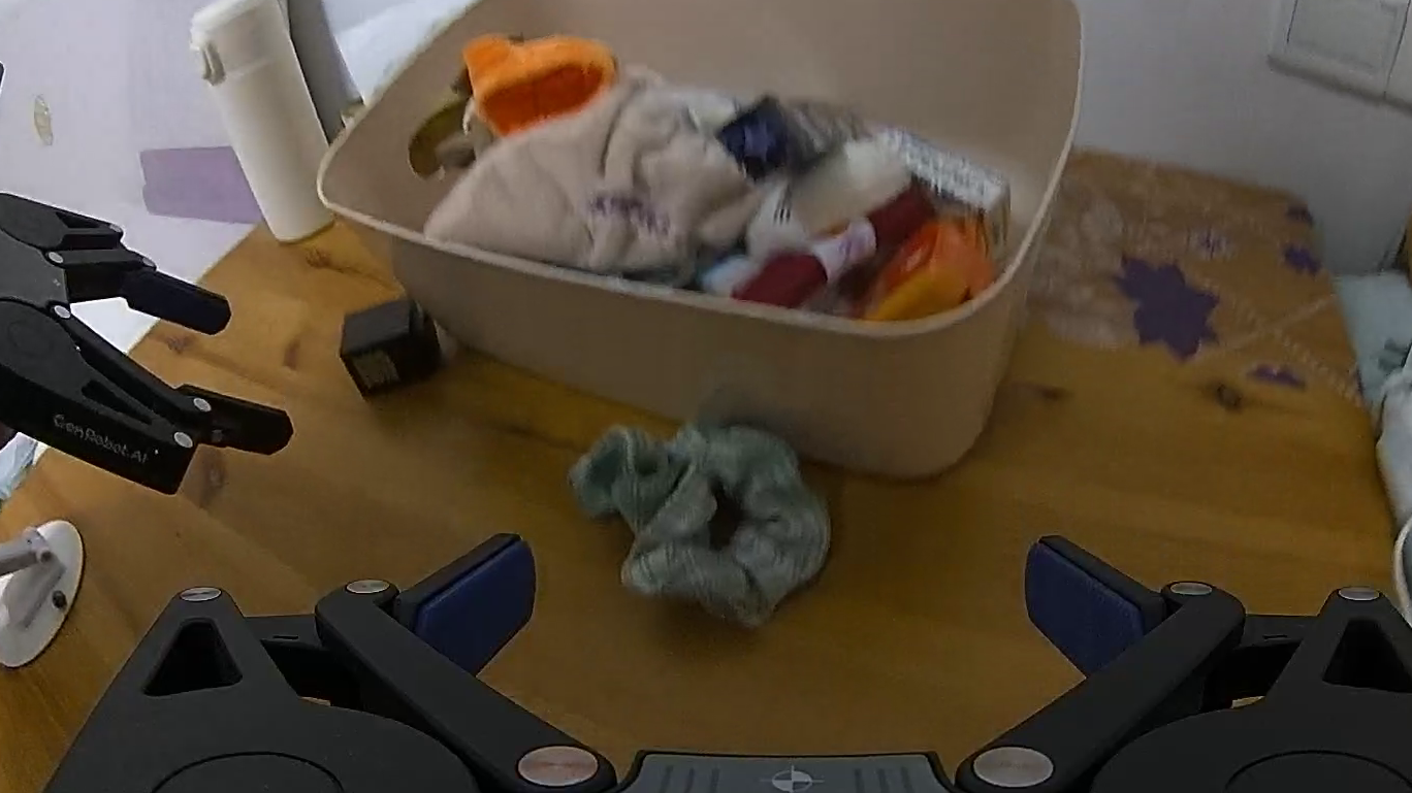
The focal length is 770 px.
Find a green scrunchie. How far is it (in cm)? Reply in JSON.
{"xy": [709, 518], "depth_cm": 24.0}
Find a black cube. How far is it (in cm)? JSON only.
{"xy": [385, 348], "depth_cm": 32.9}
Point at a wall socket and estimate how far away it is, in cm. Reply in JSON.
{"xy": [1357, 21], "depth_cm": 34.2}
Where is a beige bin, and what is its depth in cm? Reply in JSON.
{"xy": [753, 372], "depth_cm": 23.8}
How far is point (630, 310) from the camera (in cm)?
23.0
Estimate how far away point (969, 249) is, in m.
0.281
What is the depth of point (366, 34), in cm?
43.4
